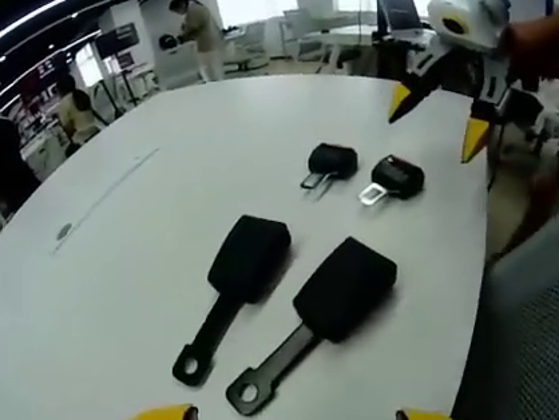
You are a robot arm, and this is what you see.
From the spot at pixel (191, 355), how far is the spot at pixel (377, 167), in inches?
10.5 inches.
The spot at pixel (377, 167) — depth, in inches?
12.1 inches.
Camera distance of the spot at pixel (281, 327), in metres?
0.210 metres.
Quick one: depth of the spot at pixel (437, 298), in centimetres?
20.0 centimetres.
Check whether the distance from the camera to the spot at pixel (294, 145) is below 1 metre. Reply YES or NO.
YES.
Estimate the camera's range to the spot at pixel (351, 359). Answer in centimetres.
18.0 centimetres.
